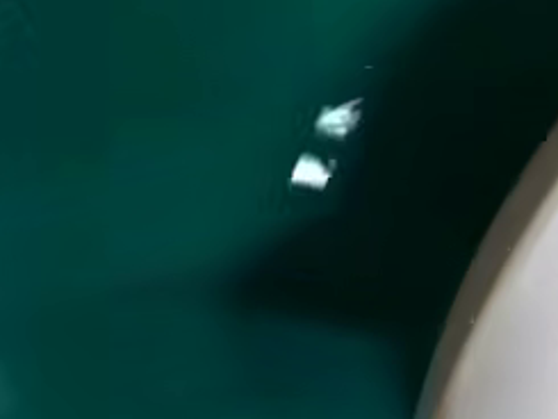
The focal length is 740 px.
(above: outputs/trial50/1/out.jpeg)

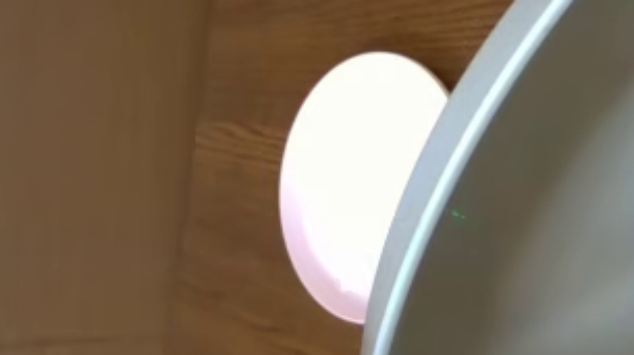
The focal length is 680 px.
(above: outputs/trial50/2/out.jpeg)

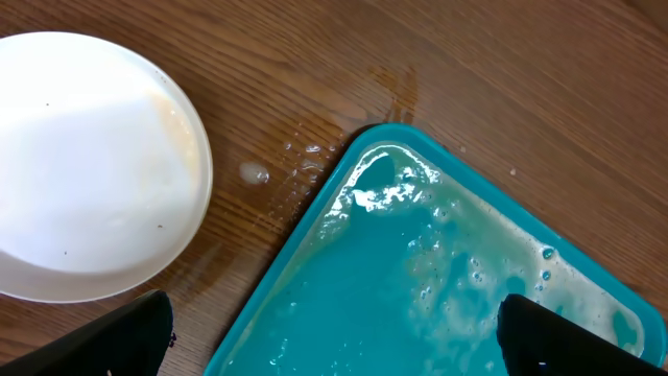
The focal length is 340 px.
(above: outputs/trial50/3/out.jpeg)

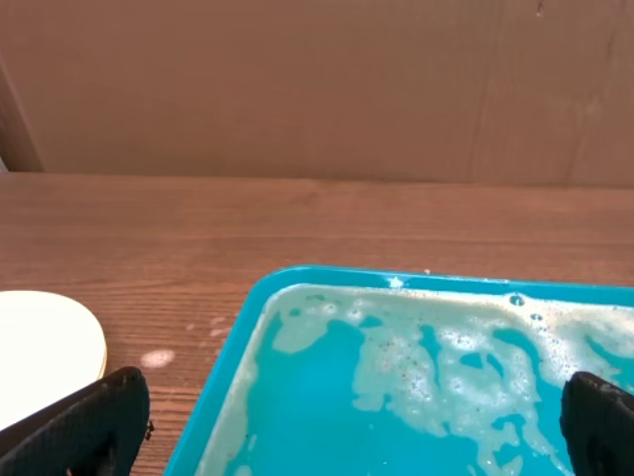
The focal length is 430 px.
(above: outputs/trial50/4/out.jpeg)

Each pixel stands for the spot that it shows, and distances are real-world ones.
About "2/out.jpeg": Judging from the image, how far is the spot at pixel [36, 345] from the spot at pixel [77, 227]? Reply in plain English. Going straight from the spot at pixel [36, 345] to the spot at pixel [77, 227] covers 0.116 m.
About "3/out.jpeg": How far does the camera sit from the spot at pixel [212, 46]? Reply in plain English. Measured from the camera, the spot at pixel [212, 46] is 0.278 m away.
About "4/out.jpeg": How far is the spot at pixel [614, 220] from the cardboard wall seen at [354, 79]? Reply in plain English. Measured in 3D, the distance from the spot at pixel [614, 220] to the cardboard wall seen at [354, 79] is 0.372 m.
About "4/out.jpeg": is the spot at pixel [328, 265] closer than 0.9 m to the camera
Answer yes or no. Yes
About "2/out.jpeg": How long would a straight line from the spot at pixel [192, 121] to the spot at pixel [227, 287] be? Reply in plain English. From the spot at pixel [192, 121] to the spot at pixel [227, 287] it is 0.181 m.
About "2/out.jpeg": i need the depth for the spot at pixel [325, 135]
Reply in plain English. The z-distance from the camera to the spot at pixel [325, 135] is 0.526 m.
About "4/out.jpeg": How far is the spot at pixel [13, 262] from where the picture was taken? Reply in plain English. The range from the camera to the spot at pixel [13, 262] is 0.452 m.
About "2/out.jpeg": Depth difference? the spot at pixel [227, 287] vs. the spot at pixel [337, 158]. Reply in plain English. Subtracting the depth of the spot at pixel [337, 158] from that of the spot at pixel [227, 287] gives 0.125 m.
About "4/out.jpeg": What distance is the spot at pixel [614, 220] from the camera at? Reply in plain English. The depth of the spot at pixel [614, 220] is 0.499 m.
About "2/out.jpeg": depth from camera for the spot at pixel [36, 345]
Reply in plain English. The estimated depth of the spot at pixel [36, 345] from the camera is 0.651 m.
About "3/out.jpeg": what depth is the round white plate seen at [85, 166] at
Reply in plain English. The z-distance from the camera to the round white plate seen at [85, 166] is 0.256 m.
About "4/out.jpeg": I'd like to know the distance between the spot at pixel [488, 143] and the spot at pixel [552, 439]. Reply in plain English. The spot at pixel [488, 143] and the spot at pixel [552, 439] sit about 0.418 m from each other.
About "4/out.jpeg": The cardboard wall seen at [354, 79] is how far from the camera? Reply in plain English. From the lens, the cardboard wall seen at [354, 79] is about 0.548 m away.
